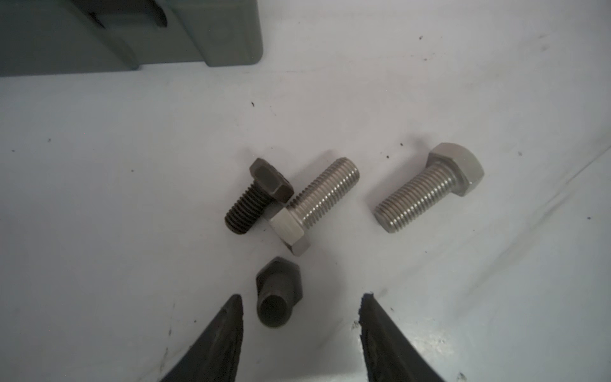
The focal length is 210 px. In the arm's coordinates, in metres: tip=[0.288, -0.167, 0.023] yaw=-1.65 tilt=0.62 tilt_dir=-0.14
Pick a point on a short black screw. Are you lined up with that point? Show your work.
Short black screw: at (258, 195)
Spot straight below the gripper: (299, 298)
Gap right in the image ≈ -0.020 m
Gap up in the image ≈ 0.048 m
Image right, in the arm's axes = (cos(yaw), sin(yaw)) = (cos(-1.65), sin(-1.65)) = (-0.079, -0.997)
Image up, in the arm's axes = (-sin(yaw), cos(yaw)) = (0.997, -0.079)
Move = gap right × image right + gap up × image up = -0.020 × (-0.079, -0.997) + 0.048 × (0.997, -0.079) = (0.049, 0.016) m
New position = tip + move = (0.288, -0.167) + (0.049, 0.016) = (0.337, -0.151) m
Length of the move = √(0.049² + 0.016²) = 0.052 m
Lined up (within 0.02 m)? 0.052 ≥ 0.02, so no
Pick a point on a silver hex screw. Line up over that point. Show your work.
Silver hex screw: at (317, 198)
Spot straight below the gripper: (299, 298)
Gap right in the image ≈ 0.008 m
Gap up in the image ≈ 0.046 m
Image right, in the arm's axes = (cos(yaw), sin(yaw)) = (cos(-1.65), sin(-1.65)) = (-0.079, -0.997)
Image up, in the arm's axes = (-sin(yaw), cos(yaw)) = (0.997, -0.079)
Move = gap right × image right + gap up × image up = 0.008 × (-0.079, -0.997) + 0.046 × (0.997, -0.079) = (0.045, -0.012) m
New position = tip + move = (0.288, -0.167) + (0.045, -0.012) = (0.333, -0.179) m
Length of the move = √(0.045² + (-0.012)²) = 0.047 m
Lined up before moving (within 0.02 m)? 0.047 ≥ 0.02, so no
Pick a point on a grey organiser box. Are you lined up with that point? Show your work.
Grey organiser box: at (132, 32)
Spot straight below the gripper: (299, 298)
Gap right in the image ≈ -0.072 m
Gap up in the image ≈ 0.112 m
Image right, in the arm's axes = (cos(yaw), sin(yaw)) = (cos(-1.65), sin(-1.65)) = (-0.079, -0.997)
Image up, in the arm's axes = (-sin(yaw), cos(yaw)) = (0.997, -0.079)
Move = gap right × image right + gap up × image up = -0.072 × (-0.079, -0.997) + 0.112 × (0.997, -0.079) = (0.117, 0.063) m
New position = tip + move = (0.288, -0.167) + (0.117, 0.063) = (0.405, -0.104) m
Length of the move = √(0.117² + 0.063²) = 0.133 m
Lined up (within 0.02 m)? 0.133 ≥ 0.02, so no
